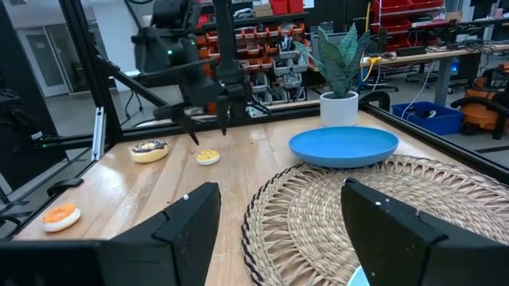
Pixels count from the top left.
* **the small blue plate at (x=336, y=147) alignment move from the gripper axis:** 15 cm right and 13 cm down.
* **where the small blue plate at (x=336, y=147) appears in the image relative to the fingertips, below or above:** Above.
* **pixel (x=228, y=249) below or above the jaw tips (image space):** Below.
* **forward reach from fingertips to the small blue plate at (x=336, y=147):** 39 cm.
